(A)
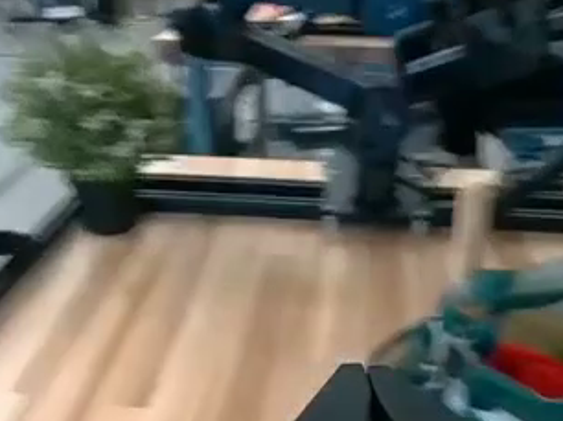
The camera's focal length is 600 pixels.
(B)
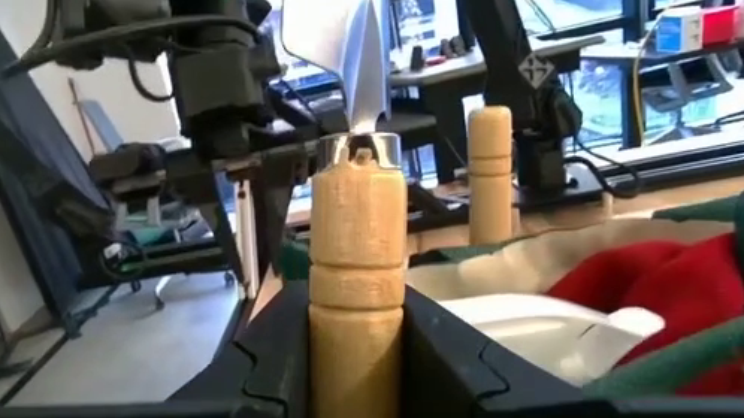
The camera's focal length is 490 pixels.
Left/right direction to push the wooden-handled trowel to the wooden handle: right.
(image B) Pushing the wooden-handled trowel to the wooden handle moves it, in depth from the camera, farther
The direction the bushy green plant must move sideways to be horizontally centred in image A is right.
